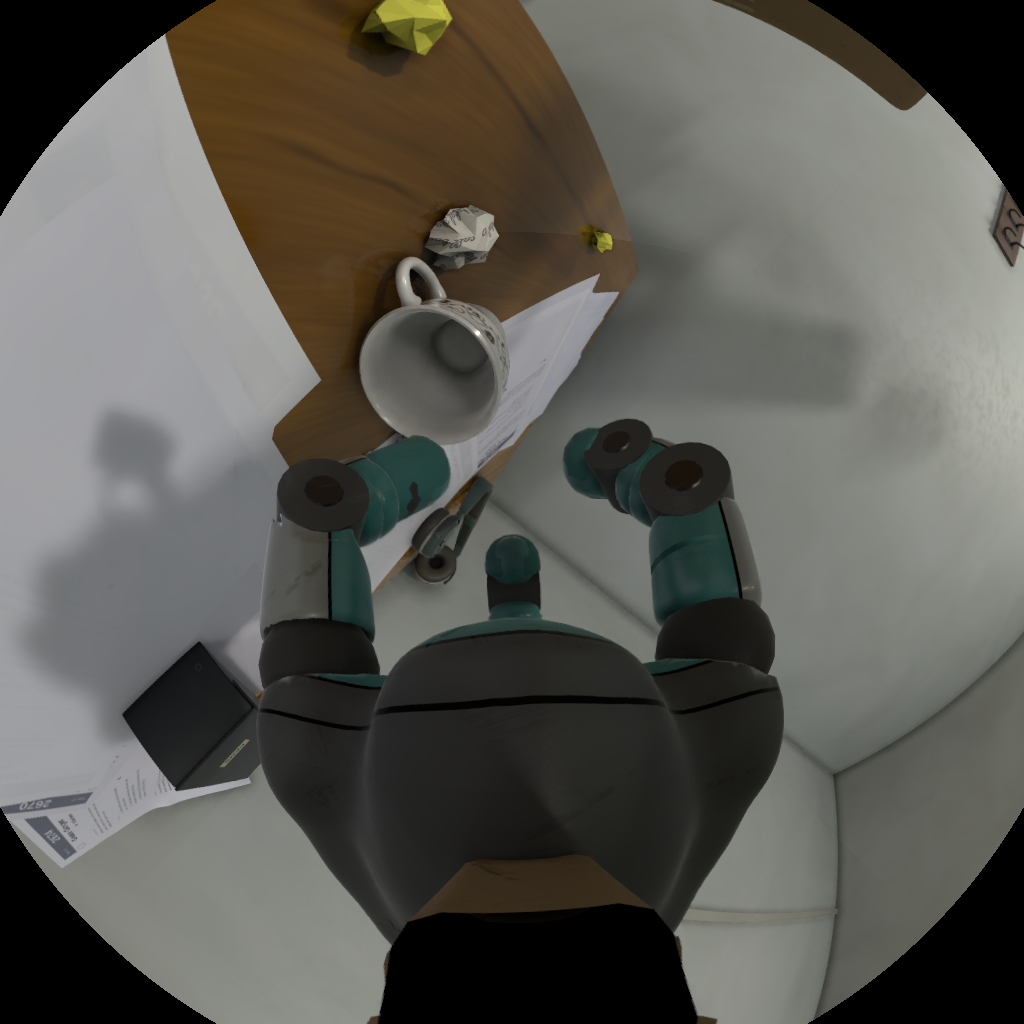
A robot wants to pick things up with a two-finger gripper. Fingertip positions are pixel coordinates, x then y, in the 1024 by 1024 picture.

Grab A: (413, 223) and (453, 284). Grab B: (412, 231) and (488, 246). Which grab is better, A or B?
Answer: B

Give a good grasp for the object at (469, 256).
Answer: [[442, 190], [469, 271]]

